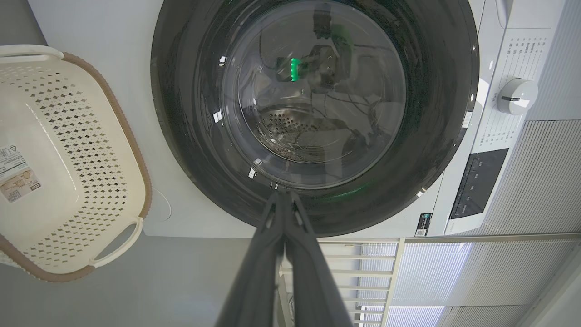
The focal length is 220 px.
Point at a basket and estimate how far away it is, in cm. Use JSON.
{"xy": [75, 185], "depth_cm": 39.4}
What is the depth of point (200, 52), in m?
0.292
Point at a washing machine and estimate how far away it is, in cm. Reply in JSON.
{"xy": [342, 101], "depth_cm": 35.6}
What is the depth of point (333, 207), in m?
0.379
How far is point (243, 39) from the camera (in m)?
0.314
